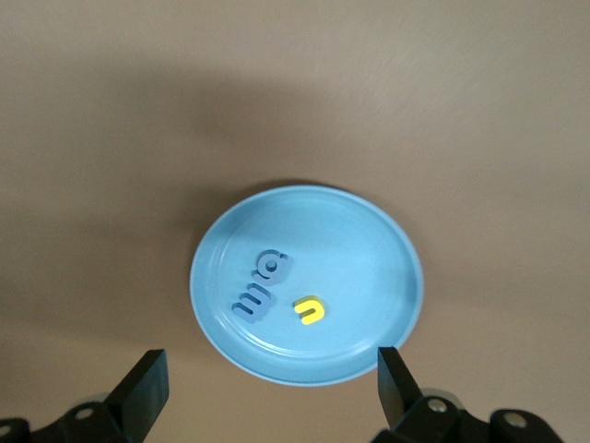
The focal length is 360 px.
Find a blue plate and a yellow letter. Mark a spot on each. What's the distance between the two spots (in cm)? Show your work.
Blue plate: at (369, 240), depth ≈ 29.8 cm
Yellow letter: at (311, 311), depth ≈ 32.7 cm
Gap in the image plane ≈ 8.2 cm
Depth gap = 32.7 - 29.8 = 2.9 cm
Total distance = sqrt(gap in the image plane^2 + depth gap^2) = sqrt(8.2^2 + 2.9^2) = 8.7 cm
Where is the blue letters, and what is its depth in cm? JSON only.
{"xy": [263, 297], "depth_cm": 32.0}
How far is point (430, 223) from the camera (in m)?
0.300
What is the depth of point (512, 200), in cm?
29.1
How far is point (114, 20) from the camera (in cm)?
25.4
